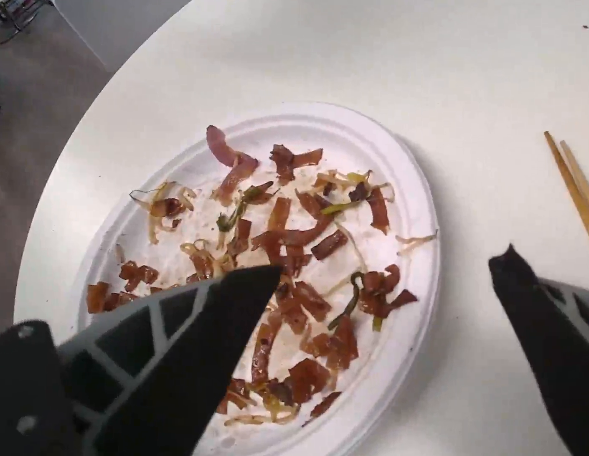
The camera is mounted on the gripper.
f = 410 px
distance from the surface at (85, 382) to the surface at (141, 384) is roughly 1 centimeter
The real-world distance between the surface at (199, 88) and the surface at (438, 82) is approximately 26 centimeters.
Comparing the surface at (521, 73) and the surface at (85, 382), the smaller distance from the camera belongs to the surface at (85, 382).
